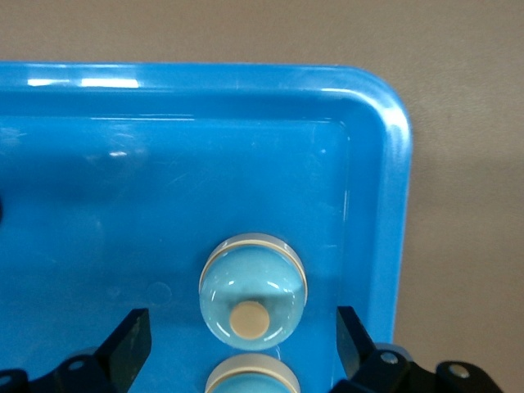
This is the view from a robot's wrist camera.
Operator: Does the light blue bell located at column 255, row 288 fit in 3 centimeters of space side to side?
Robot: no
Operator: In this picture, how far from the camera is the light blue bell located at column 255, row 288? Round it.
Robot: 16 centimeters
